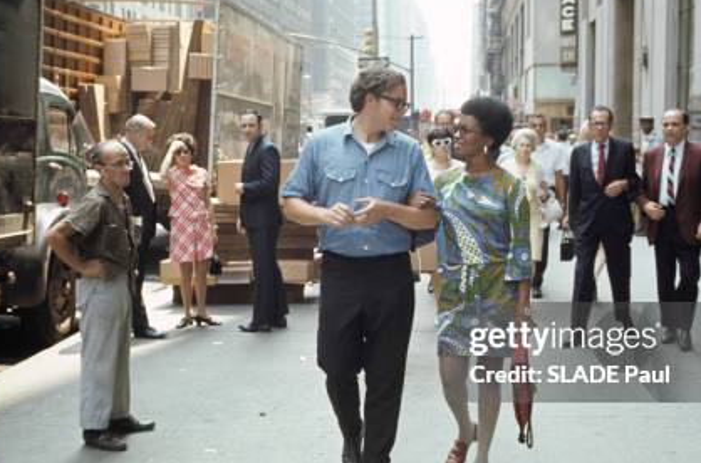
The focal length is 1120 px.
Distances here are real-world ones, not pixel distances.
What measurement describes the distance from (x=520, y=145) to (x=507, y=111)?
19.6 feet

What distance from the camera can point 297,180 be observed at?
510 cm

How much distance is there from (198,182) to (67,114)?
1.65 metres

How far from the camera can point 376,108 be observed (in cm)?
500

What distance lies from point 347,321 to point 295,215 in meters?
0.53

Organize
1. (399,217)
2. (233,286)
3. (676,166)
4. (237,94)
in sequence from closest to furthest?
1. (399,217)
2. (676,166)
3. (233,286)
4. (237,94)

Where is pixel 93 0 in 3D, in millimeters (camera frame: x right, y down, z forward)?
(-4029, -3609, 17537)

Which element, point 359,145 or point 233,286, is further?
point 233,286

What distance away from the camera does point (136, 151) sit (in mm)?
9383

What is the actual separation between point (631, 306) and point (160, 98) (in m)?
8.74

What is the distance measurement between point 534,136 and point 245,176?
332 cm

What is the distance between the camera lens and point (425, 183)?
5090mm

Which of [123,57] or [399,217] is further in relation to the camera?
[123,57]

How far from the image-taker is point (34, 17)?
8841 millimetres

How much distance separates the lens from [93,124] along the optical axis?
49.3ft

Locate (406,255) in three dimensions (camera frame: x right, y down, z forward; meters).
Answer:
(0.26, 0.11, 5.13)

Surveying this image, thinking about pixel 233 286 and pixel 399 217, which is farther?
pixel 233 286

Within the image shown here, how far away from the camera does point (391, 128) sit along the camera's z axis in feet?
16.7

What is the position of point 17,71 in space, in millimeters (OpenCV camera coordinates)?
(-2533, -1218, 8525)

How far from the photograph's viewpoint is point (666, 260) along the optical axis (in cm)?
877

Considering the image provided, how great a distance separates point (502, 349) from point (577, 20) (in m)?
27.9

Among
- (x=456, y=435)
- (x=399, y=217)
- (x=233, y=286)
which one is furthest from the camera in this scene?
(x=233, y=286)

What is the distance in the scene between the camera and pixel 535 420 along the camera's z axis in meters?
6.64
